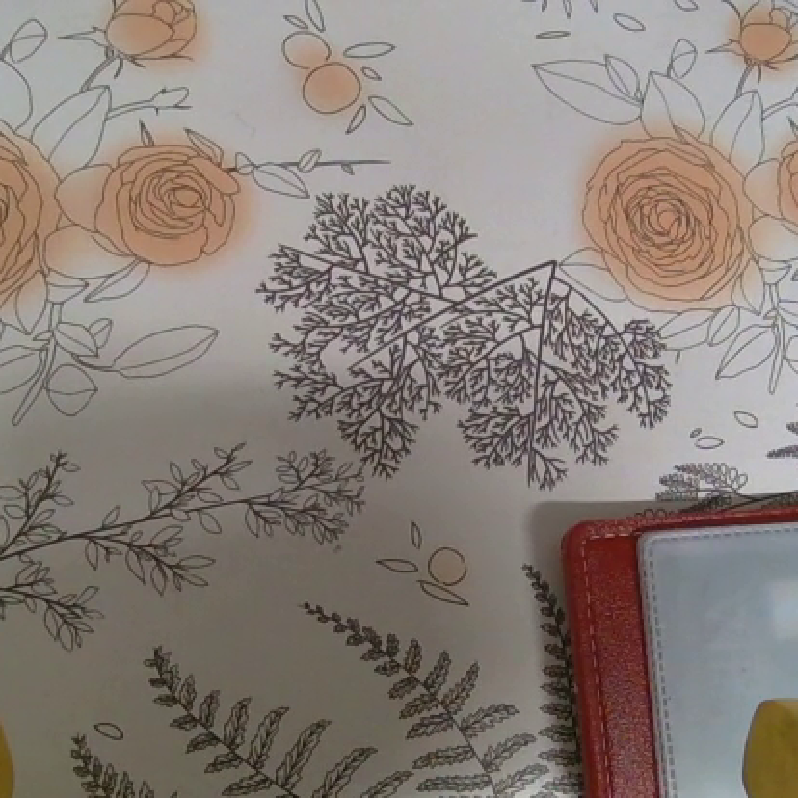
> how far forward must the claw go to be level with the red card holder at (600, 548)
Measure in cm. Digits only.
5.1
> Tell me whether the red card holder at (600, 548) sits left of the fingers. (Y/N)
N.
